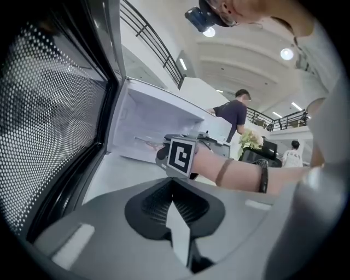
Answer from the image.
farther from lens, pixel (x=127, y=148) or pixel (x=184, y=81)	pixel (x=184, y=81)
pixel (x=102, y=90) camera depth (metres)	0.126
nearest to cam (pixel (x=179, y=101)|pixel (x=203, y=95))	pixel (x=179, y=101)
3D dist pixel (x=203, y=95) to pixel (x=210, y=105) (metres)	0.525
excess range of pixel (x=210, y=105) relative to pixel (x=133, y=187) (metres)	2.914
